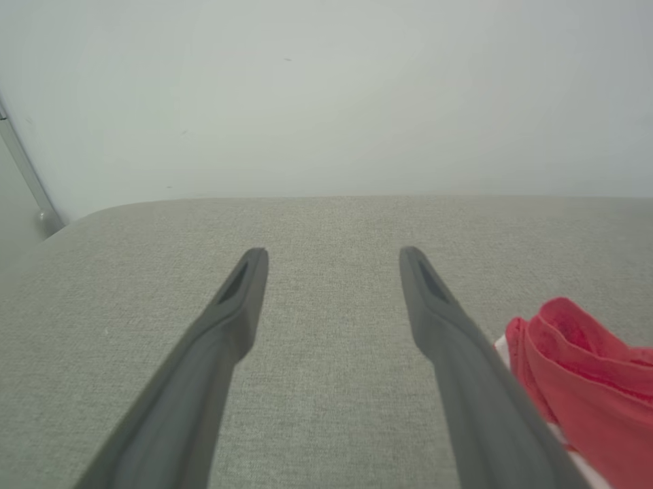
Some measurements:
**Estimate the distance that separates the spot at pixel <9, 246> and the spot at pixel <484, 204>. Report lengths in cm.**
87 cm

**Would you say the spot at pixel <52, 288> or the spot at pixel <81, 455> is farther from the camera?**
the spot at pixel <52, 288>

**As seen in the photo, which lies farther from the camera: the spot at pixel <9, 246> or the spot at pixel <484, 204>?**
the spot at pixel <9, 246>

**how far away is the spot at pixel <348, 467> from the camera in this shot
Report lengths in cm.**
18 cm

